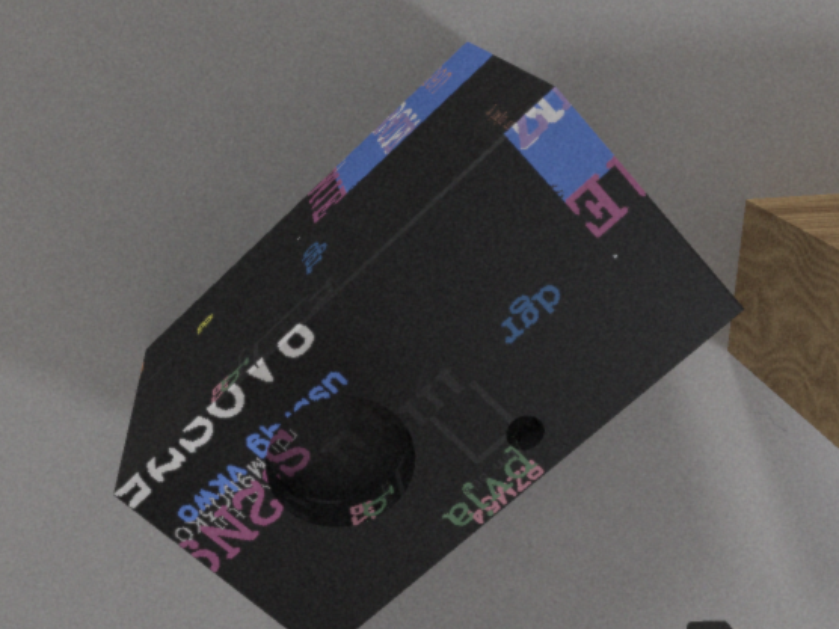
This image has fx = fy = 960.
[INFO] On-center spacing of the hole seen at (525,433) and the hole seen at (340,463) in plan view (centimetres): 3
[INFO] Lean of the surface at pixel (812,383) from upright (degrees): 0
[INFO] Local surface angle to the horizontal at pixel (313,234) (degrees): 90
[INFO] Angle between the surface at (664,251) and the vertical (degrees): 90
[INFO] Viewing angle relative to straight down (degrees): 25
